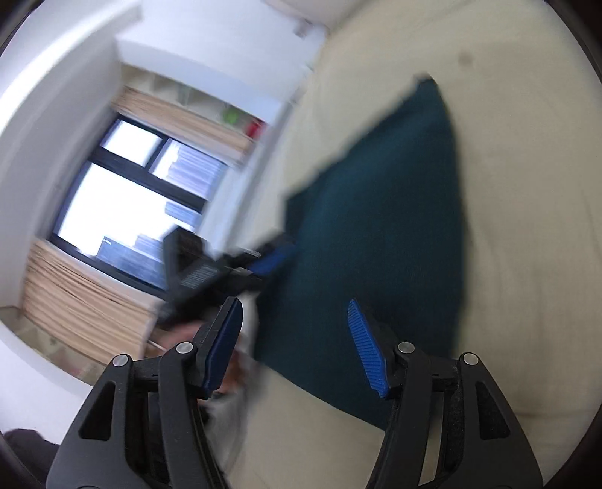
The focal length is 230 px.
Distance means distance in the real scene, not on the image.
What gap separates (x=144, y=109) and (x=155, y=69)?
1.775 ft

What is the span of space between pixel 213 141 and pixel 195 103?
1.812ft

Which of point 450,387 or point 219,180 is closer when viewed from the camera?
point 450,387

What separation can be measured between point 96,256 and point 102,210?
49.6cm

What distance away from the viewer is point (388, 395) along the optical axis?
6.3cm

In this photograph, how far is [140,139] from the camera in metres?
2.053

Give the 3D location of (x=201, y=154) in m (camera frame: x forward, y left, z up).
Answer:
(2.407, 1.122, 1.057)

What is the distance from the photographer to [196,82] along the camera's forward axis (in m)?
1.621

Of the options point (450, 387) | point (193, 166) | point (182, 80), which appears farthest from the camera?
point (193, 166)

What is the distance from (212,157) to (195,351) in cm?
279.4

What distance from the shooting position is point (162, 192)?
2194 mm

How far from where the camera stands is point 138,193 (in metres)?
2.077

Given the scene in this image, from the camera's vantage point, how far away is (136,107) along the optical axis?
183.3cm

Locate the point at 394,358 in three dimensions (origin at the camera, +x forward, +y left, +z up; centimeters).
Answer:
(7.7, -3.7, -4.3)

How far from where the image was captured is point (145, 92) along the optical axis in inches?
72.17

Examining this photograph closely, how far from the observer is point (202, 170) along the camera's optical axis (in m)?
2.429

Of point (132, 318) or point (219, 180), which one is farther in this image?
point (219, 180)
